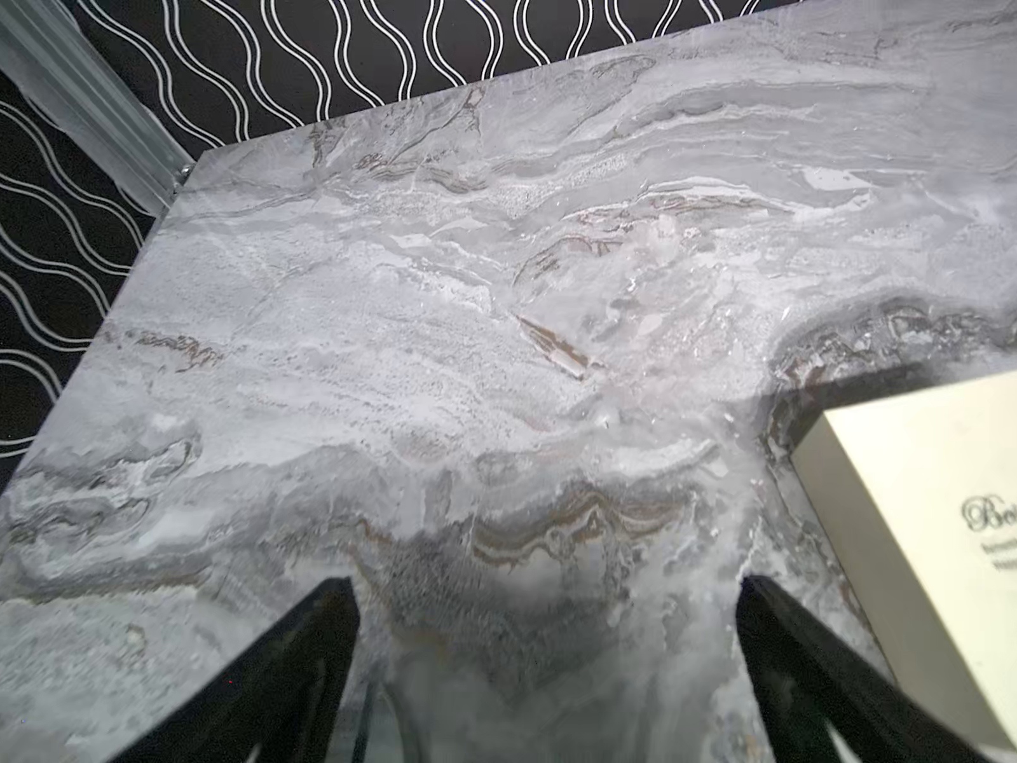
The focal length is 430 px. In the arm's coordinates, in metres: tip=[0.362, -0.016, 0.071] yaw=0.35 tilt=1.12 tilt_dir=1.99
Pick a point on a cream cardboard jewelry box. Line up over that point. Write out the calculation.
Cream cardboard jewelry box: pixel (987, 491)
Where the gripper would land: (575, 636)
Gap right in the picture: about 0.119 m
Gap up in the picture: about 0.026 m
Picture right, in the arm's axes = (cos(yaw), sin(yaw)) = (cos(0.35), sin(0.35)) = (0.939, 0.343)
Picture up, in the arm's axes = (-sin(yaw), cos(yaw)) = (-0.343, 0.939)
Move = gap right * picture right + gap up * picture up = 0.119 * (0.939, 0.343) + 0.026 * (-0.343, 0.939) = (0.103, 0.065) m
Target = tip + move = (0.362, -0.016) + (0.103, 0.065) = (0.465, 0.049) m
Distance to move = sqrt(0.103^2 + 0.065^2) = 0.122 m
Lined up to begin with (within 0.02 m)? 0.122 >= 0.02, so no
